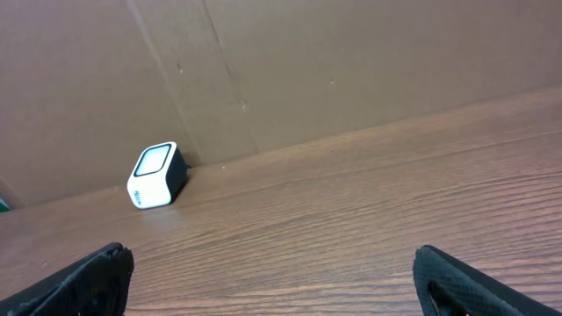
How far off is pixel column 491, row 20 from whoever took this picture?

49.3cm

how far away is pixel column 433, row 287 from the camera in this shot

8.4cm

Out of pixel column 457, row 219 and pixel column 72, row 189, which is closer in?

pixel column 457, row 219

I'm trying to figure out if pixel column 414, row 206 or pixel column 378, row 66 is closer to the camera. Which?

pixel column 414, row 206

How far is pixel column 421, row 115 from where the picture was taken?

58.4cm

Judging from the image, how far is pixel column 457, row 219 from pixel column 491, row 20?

39.2cm

